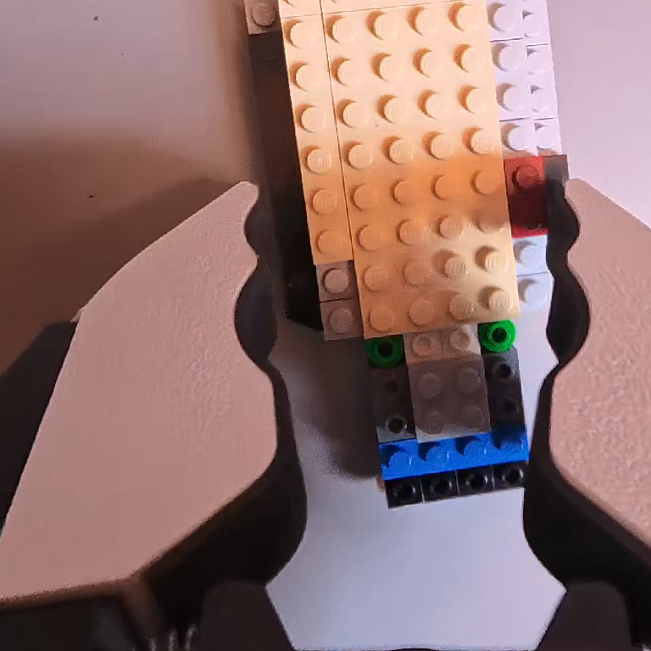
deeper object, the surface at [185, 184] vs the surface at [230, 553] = the surface at [185, 184]
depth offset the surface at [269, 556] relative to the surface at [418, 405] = -0.064 m
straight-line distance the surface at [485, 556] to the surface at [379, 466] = 0.034 m
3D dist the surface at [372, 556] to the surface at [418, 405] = 0.046 m
